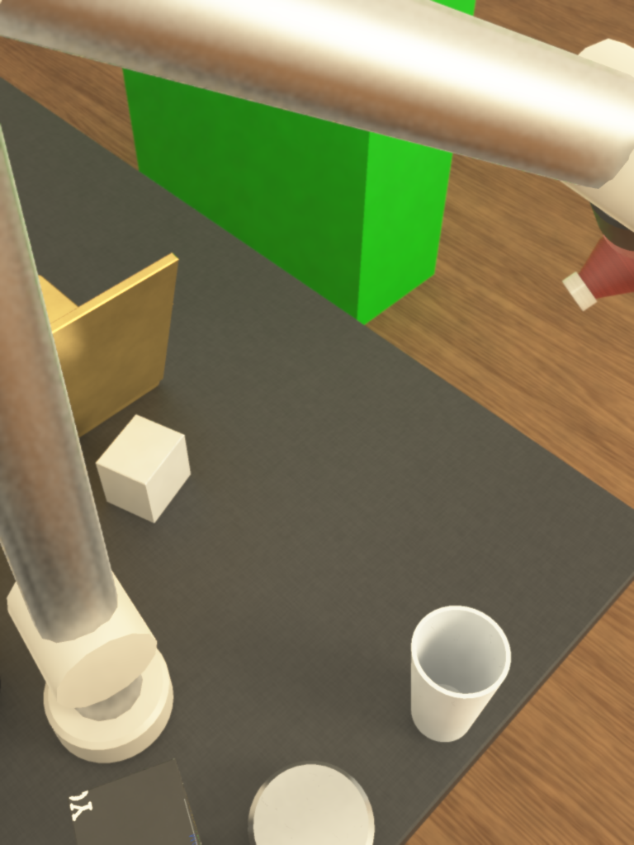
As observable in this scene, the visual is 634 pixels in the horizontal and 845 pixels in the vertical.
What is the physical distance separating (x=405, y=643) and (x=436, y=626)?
0.095 meters

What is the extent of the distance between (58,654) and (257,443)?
342 mm

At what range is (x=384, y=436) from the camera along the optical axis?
0.855m

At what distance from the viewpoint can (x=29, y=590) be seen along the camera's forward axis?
1.656 ft

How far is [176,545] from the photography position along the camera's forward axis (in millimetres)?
775

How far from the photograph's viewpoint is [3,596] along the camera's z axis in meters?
0.742

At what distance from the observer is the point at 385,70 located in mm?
331

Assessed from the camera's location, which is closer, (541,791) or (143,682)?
(143,682)

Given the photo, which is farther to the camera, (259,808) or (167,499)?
(167,499)

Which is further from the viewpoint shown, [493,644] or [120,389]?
[120,389]

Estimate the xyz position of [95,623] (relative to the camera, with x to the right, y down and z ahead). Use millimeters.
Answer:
(-134, 121, 542)

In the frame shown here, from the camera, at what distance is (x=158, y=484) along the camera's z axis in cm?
76.6

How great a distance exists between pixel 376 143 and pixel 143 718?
112.4 centimetres

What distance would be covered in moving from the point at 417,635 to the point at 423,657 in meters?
0.050

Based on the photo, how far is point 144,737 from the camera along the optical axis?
2.122ft

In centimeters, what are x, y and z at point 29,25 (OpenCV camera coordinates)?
(-8.9, -12.3, 27.8)

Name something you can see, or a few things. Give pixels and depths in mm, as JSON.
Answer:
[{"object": "box", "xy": [144, 468], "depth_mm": 754}]

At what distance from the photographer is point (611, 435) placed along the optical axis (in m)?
1.668
